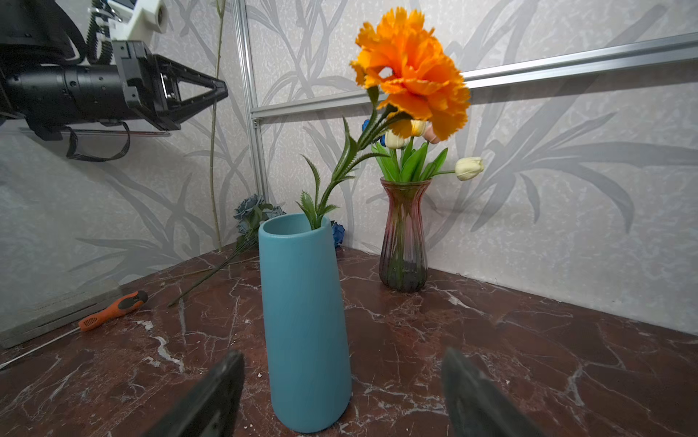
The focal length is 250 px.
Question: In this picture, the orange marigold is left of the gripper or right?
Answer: right

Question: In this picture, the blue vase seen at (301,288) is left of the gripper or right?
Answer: left

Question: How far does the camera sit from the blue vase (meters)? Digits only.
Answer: 0.230

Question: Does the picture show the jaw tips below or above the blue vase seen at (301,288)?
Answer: Below.

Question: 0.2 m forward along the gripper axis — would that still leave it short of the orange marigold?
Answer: No.

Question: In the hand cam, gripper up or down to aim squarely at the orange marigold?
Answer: up

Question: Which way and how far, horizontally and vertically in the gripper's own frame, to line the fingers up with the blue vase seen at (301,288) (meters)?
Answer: left 0.034 / down 0.070

